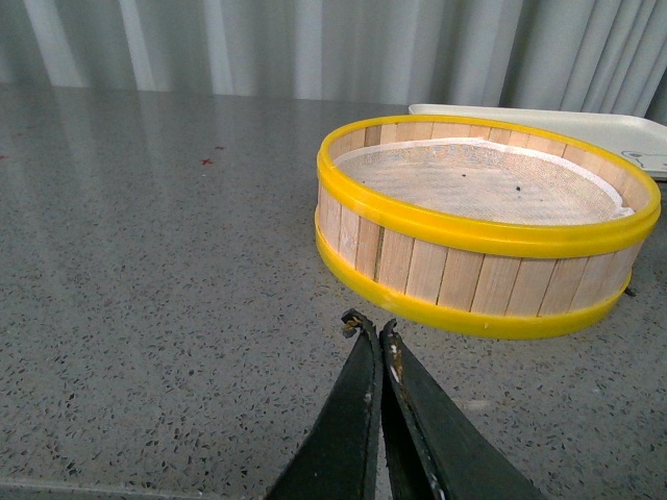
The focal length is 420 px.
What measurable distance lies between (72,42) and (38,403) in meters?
0.742

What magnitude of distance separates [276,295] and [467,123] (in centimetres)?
24.4

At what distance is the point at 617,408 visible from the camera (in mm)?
188

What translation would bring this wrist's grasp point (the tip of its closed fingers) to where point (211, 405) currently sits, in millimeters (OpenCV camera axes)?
(-62, 44, 79)

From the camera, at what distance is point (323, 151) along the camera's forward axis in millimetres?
273

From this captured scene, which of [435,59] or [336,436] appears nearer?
[336,436]

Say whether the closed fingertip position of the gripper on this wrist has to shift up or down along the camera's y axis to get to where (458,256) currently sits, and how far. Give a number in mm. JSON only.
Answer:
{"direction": "up", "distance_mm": 21}

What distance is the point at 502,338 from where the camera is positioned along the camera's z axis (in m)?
0.223

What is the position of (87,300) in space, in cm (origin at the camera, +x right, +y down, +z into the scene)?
(-14.1, 2.5, 23.6)

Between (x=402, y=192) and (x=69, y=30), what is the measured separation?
69.8cm

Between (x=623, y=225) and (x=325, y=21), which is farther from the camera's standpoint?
(x=325, y=21)

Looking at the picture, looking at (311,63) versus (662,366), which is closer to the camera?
(662,366)

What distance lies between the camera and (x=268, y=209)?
34.5 cm

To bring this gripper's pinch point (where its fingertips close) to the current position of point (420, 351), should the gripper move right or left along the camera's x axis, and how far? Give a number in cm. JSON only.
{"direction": "right", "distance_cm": 3.6}

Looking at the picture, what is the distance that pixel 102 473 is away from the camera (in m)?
0.154

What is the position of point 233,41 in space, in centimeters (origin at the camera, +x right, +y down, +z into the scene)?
(-16.3, -35.4, 68.1)

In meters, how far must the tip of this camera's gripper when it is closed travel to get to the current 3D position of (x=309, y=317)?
0.134

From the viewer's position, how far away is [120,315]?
227 mm

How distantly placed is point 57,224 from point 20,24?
24.62 inches

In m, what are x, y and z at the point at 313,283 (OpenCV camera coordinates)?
(-0.012, 0.017, 0.260)

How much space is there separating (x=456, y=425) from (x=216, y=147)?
0.464 meters

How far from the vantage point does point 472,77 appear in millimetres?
699

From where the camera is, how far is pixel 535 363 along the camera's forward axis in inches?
8.29

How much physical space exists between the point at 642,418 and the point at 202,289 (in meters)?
0.232

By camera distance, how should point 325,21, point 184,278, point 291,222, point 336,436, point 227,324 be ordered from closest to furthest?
point 336,436, point 227,324, point 184,278, point 291,222, point 325,21

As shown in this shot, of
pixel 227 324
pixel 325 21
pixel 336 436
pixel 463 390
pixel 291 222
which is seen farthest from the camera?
pixel 325 21

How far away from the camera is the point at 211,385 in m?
0.189
